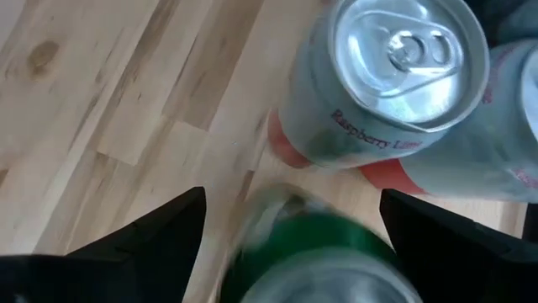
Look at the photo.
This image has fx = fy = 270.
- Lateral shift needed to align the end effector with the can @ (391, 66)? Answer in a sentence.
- The left/right displacement of the can @ (391, 66) relative to the tool tip is 2.6 cm right.
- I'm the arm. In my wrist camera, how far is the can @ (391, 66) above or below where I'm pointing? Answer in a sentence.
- Relative to where the jaws point in the wrist view, the can @ (391, 66) is 5.1 cm up.
